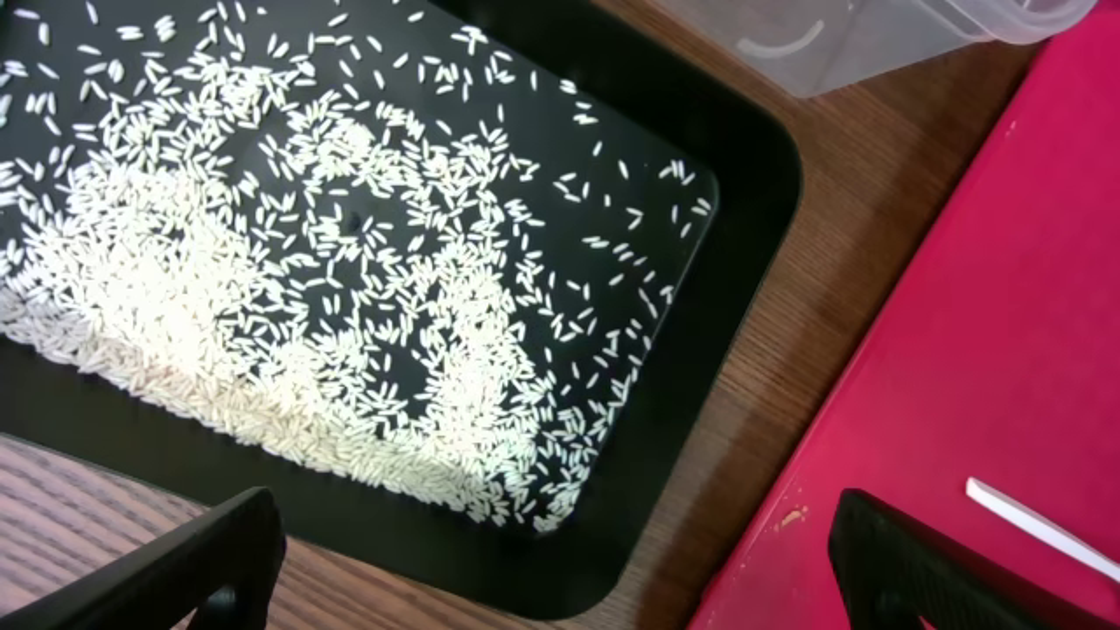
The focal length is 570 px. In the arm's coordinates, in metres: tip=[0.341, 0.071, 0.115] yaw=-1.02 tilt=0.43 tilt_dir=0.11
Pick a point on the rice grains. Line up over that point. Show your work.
Rice grains: at (315, 279)
Going straight down, the gripper lands at: (496, 384)
Error right in the picture ≈ -0.064 m
Error up in the picture ≈ 0.039 m
Picture right, in the arm's axes = (cos(yaw), sin(yaw)) = (cos(-1.02), sin(-1.02)) = (0.523, -0.852)
Picture up, in the arm's axes = (-sin(yaw), cos(yaw)) = (0.852, 0.523)
Move = error right * picture right + error up * picture up = -0.064 * (0.523, -0.852) + 0.039 * (0.852, 0.523) = (0.000, 0.075) m
Target = tip + move = (0.341, 0.071) + (0.000, 0.075) = (0.341, 0.146) m
Distance to move = sqrt(0.000^2 + 0.075^2) = 0.075 m
Lined up before moving (within 0.02 m)? 0.075 >= 0.02, so no
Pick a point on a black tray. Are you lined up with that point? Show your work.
Black tray: at (735, 228)
Going straight down, the gripper lands at: (496, 384)
Error right in the picture ≈ 0.090 m
Error up in the picture ≈ 0.060 m
Picture right, in the arm's axes = (cos(yaw), sin(yaw)) = (cos(-1.02), sin(-1.02)) = (0.523, -0.852)
Picture up, in the arm's axes = (-sin(yaw), cos(yaw)) = (0.852, 0.523)
Move = error right * picture right + error up * picture up = 0.090 * (0.523, -0.852) + 0.060 * (0.852, 0.523) = (0.098, -0.045) m
Target = tip + move = (0.341, 0.071) + (0.098, -0.045) = (0.439, 0.026) m
Distance to move = sqrt(0.098^2 + (-0.045)^2) = 0.108 m
Lined up (within 0.02 m)? 0.108 >= 0.02, so no
